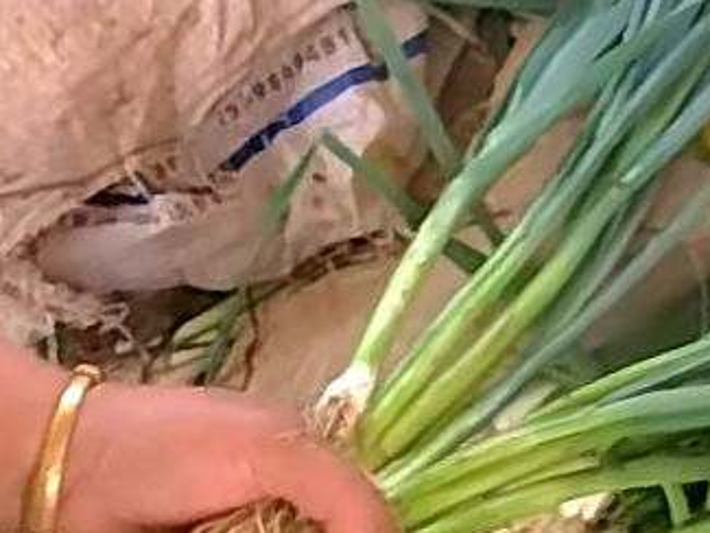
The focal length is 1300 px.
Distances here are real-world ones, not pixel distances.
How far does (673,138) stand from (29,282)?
0.295 metres

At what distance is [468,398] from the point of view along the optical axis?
0.451 metres

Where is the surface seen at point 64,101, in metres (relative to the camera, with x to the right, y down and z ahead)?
(-0.136, -0.077, 0.615)

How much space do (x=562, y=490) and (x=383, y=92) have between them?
28.8 cm

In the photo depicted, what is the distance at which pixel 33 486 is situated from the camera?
377mm

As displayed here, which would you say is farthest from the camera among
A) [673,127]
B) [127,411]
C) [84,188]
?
[84,188]

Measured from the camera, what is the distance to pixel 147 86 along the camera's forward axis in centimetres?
63.3

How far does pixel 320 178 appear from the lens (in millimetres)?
658

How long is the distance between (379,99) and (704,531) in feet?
0.964

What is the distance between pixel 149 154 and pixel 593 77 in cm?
21.3

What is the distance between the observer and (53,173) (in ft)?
1.977

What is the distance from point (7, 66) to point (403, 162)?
7.74 inches

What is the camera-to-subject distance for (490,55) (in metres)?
0.705

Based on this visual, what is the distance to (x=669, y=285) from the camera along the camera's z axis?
1.814 ft

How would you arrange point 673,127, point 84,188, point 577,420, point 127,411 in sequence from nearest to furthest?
point 127,411 → point 577,420 → point 673,127 → point 84,188

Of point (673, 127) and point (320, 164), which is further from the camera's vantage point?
point (320, 164)

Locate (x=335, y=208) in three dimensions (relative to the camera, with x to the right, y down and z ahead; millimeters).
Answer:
(-10, -29, 655)

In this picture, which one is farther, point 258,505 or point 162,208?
point 162,208

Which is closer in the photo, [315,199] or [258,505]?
[258,505]

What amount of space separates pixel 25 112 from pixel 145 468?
0.935 ft

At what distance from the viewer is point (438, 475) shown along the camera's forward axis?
41.5cm

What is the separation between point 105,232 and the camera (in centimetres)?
61.9

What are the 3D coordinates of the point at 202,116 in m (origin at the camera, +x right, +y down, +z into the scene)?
(-0.074, -0.073, 0.639)
